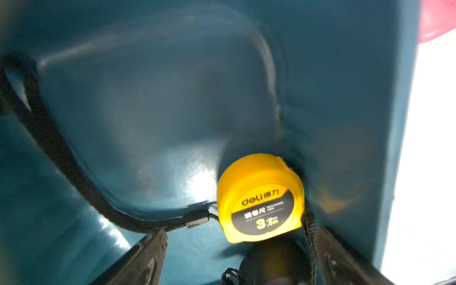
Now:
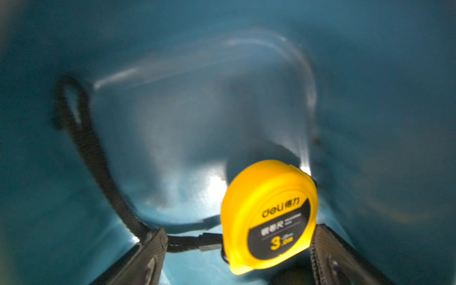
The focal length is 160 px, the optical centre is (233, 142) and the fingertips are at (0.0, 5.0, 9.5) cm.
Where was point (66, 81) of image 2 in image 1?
[7, 62]
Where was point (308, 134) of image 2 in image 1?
[272, 112]
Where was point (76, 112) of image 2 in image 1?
[25, 98]
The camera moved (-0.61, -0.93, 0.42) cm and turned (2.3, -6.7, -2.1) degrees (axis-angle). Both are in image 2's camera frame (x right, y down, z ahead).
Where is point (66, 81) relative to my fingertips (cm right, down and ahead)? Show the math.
Same point in image 1: (7, 62)
Lens distortion: small
With the camera's turn undone = (7, 62) rotated by (-2.3, 6.7, 2.1) degrees = (61, 73)
Disparity in y = 73 - 81 = -8 px, too small to triangulate
Depth by eye ~ 7.9 cm
Right of the camera ~ -8.3 cm
Down from the camera ~ -2.8 cm
From the fingertips = (right, down, depth) - fingertips = (-8.3, -2.8, 7.9) - (0.0, 5.0, 9.5) = (-8.3, -7.8, -1.6) cm
Would closing now pinch that exact spot? no
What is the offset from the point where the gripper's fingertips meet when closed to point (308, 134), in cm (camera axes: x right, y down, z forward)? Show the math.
Same point in image 1: (272, 112)
Lens distortion: small, but non-square pixels can throw off triangulation
Depth by eye ~ 9.5 cm
Right of the camera = (x - centre x) * depth / focal length = (308 - 233) * 9.5 / 160 = 4.5 cm
Down from the camera = (y - centre y) * depth / focal length = (134 - 142) * 9.5 / 160 = -0.5 cm
From the fingertips = (right, down, depth) - fingertips = (4.5, -0.5, 9.5) - (0.0, 5.0, 9.5) = (4.5, -5.5, 0.0) cm
Would closing now pinch that exact spot? no
